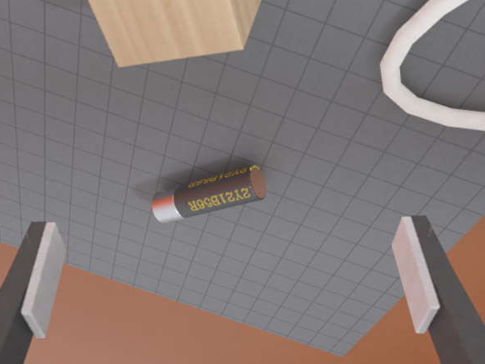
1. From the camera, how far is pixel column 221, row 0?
Somewhere near 13 cm.
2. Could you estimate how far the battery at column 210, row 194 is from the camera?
It's 21 cm away.
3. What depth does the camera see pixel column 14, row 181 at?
Roughly 25 cm from the viewpoint.
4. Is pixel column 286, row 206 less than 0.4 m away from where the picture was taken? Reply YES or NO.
YES.
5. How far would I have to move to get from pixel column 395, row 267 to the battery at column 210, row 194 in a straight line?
9 cm or so.
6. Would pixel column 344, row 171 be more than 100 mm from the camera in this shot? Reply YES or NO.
YES.
